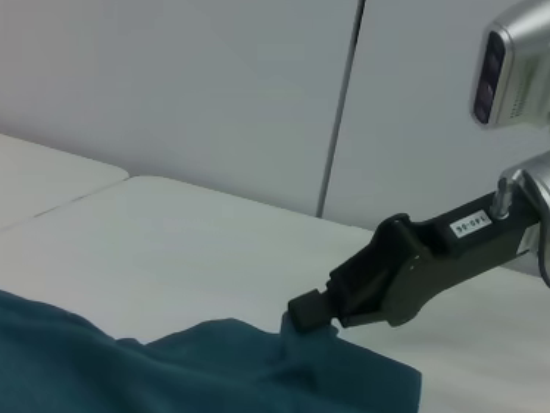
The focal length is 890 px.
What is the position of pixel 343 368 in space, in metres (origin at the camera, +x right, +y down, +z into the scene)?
(0.039, 0.092, 0.511)

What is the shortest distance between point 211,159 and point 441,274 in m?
0.407

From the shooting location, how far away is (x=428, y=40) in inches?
30.99

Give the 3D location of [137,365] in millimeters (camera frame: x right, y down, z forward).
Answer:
(-72, 84, 471)

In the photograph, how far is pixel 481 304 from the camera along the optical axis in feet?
2.328

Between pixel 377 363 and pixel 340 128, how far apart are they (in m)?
0.354

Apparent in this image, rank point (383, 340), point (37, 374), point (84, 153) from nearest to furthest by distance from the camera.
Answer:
1. point (37, 374)
2. point (383, 340)
3. point (84, 153)

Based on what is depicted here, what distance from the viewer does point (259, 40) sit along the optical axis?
0.830m

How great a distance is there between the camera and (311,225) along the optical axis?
81.8 cm

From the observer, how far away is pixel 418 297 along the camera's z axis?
51.8 centimetres

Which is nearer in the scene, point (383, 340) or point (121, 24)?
point (383, 340)

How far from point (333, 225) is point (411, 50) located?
0.173 metres

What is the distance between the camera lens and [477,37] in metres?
0.776

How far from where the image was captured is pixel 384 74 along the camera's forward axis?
31.71 inches

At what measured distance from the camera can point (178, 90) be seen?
86.5 cm

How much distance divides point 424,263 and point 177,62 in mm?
439

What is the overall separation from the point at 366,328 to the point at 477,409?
106 mm

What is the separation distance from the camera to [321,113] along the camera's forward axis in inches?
32.69

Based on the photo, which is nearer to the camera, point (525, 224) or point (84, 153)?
point (525, 224)

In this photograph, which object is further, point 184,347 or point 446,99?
point 446,99

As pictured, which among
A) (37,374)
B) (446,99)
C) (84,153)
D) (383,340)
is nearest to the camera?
(37,374)

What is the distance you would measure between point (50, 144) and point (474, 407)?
1.784 feet

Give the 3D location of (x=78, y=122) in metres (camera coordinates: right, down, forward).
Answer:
(-0.199, -0.085, 0.904)
